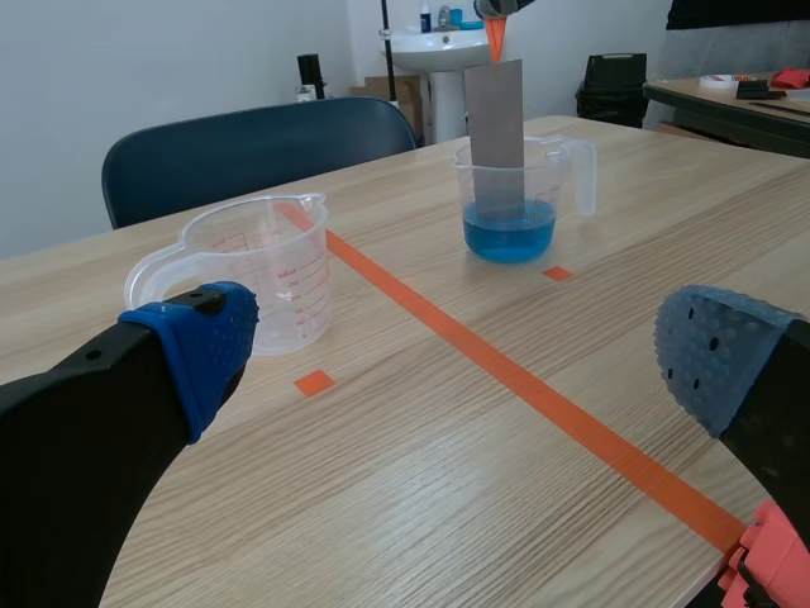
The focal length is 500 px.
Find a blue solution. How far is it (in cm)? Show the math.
Position in the image: (513, 234)
Opposite edges: (464, 236), (554, 230)
Size in pixels = sqrt((554 - 464)^2 + (236 - 230)^2) = 90 px
True size ≈ 7.5 cm
Depth = focal length * true size / size in pixels = 500 * 7.5 / 90 = 41.7 cm
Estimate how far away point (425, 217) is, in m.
0.526
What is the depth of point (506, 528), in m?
0.221
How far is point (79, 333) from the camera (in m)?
0.382
